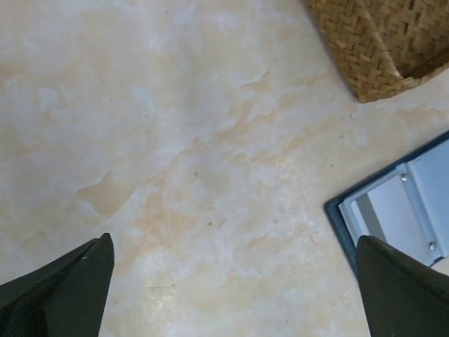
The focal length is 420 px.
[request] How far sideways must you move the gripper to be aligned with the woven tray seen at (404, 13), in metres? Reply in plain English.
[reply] From here, 0.150 m right.
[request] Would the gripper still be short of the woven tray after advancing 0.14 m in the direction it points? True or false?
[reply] True
